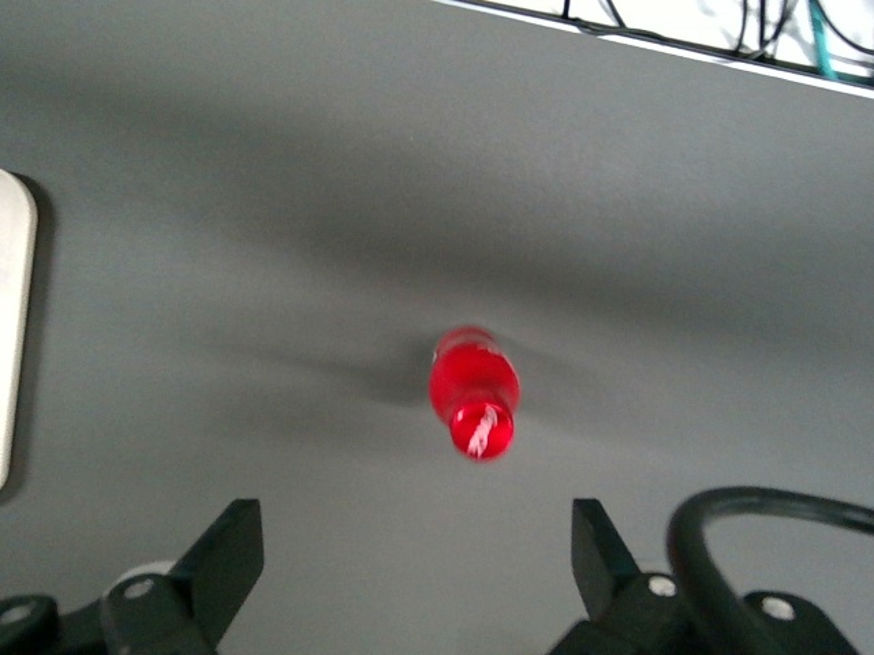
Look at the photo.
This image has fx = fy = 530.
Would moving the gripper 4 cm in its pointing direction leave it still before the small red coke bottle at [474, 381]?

Yep

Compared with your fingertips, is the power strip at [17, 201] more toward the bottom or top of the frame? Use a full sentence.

The power strip at [17, 201] is nearer the top of the frame than the fingertips.

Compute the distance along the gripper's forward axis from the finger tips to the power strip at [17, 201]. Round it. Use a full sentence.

The along-axis distance from the fingertips to the power strip at [17, 201] works out to 24 cm.

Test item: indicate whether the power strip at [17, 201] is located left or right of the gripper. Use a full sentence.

The power strip at [17, 201] is positioned to the gripper's left.

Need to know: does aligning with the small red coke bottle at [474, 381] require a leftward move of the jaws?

Nope

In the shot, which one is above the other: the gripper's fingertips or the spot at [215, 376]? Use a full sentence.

In the shot, the spot at [215, 376] is above the gripper's fingertips.

